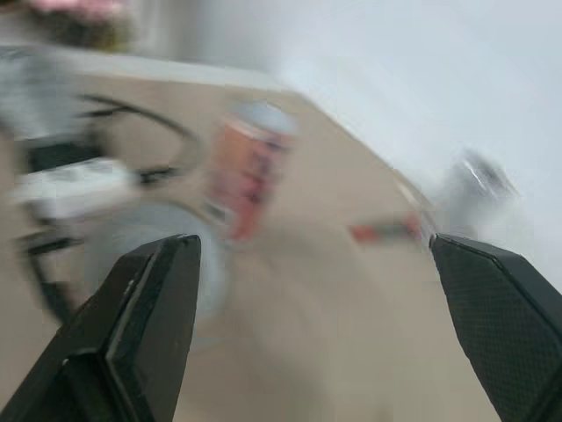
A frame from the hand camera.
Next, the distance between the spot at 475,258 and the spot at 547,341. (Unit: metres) Around 0.024 m, point to point.
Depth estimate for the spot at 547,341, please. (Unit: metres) 0.060 m, roughly.
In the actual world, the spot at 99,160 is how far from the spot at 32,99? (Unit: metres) ~0.065 m
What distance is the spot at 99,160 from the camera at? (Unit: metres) It's 0.236 m away.
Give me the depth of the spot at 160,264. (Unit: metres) 0.073 m from the camera.
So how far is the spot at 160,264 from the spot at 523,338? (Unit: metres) Approximately 0.073 m.
